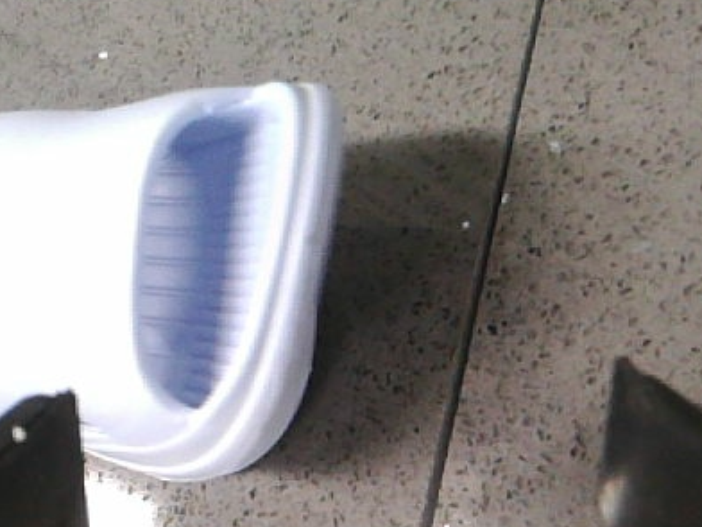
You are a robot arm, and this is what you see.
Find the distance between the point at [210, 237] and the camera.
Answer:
0.224 metres
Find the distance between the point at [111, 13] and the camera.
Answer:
0.400 metres
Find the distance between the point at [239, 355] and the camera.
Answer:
0.193 metres
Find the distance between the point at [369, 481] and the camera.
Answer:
0.251 metres
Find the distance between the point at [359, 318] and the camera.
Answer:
0.271 metres
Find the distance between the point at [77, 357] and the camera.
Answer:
0.215 metres
